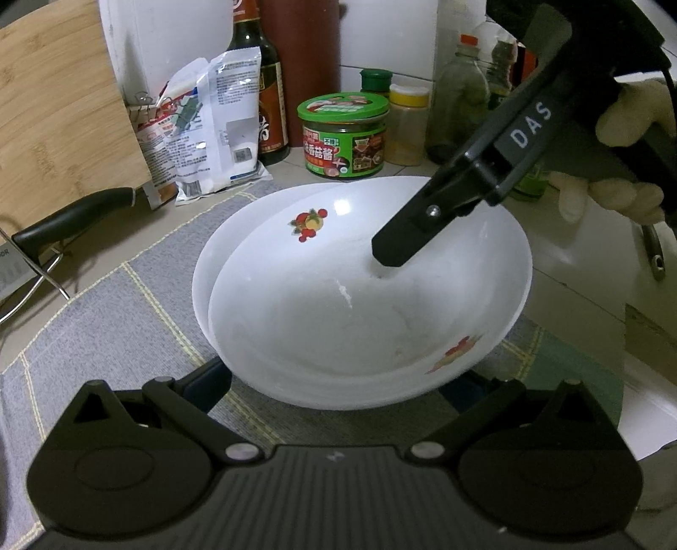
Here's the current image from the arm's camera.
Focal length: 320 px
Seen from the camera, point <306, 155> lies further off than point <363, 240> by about 136 mm.
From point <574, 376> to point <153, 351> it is 298 mm.
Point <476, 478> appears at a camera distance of 47 mm.
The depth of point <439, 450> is 60 mm.
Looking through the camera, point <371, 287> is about 189 mm away.
